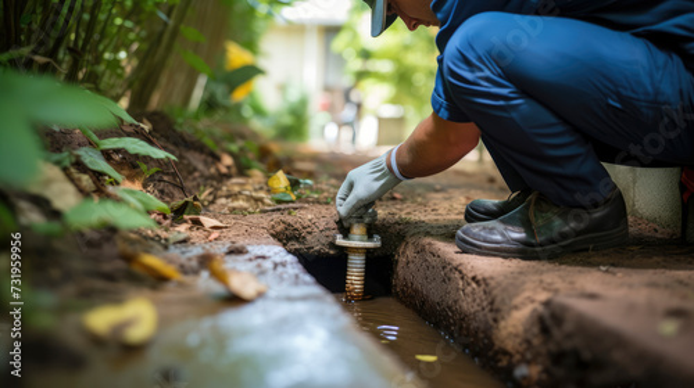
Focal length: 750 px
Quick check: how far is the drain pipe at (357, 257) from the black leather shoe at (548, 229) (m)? About 0.362 m.
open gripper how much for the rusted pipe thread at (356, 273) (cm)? About 3.0 cm.
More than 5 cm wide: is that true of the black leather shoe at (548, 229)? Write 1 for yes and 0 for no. 1
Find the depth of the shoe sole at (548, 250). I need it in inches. About 44.5 in.
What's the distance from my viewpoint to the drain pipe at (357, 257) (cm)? About 134.2 cm.
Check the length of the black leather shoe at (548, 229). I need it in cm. About 26.1 cm.
